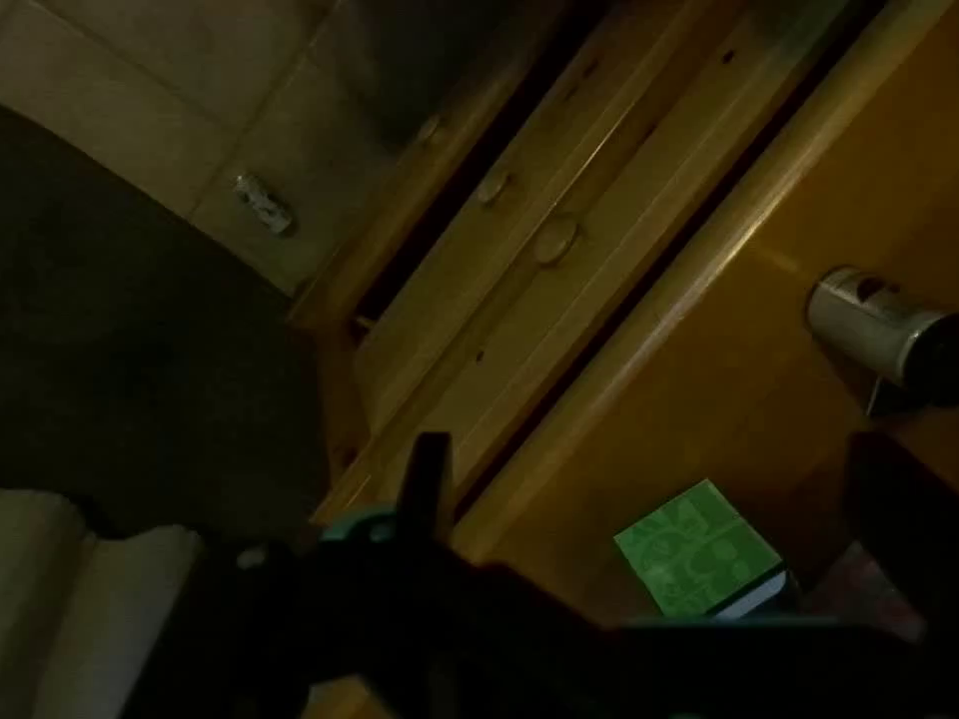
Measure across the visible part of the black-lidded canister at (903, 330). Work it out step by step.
Real span ≈ 3.9 cm
Edge pixels: (882, 377), (916, 302)
Span in the image = √((916 - 882)² + (377 - 302)²) = 82 px
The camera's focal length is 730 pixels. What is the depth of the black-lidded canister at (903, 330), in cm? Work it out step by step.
Depth = focal length × real span / span in the image = 730 × 3.9 / 82 = 34.7 cm
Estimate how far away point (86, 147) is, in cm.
88.8
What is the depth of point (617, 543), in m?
0.452
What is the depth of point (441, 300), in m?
0.589
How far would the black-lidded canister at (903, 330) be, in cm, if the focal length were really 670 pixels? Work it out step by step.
Depth = focal length × real span / span in the image = 670 × 3.9 / 82 = 31.9 cm
